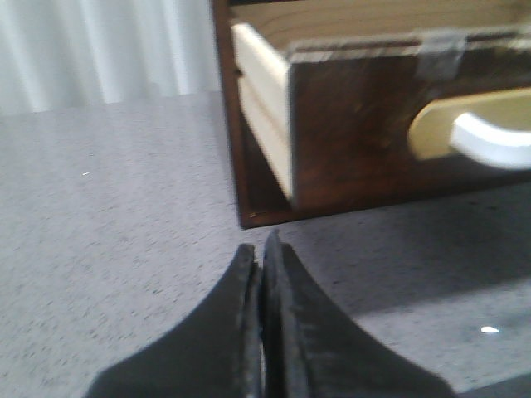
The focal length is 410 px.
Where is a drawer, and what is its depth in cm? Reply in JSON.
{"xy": [338, 78], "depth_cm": 16.3}
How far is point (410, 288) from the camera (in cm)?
29.3
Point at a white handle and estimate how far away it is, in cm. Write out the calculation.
Location: (493, 145)
Edges: (486, 164), (498, 127)
Size in the image = √((498 − 486)² + (164 − 127)²) = 39 px
Real size ≈ 1.6 cm
Depth = focal length × real size ÷ size in the image = 410 × 1.6 ÷ 39 = 16.8 cm
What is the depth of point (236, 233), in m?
0.362
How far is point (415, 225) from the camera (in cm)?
35.7
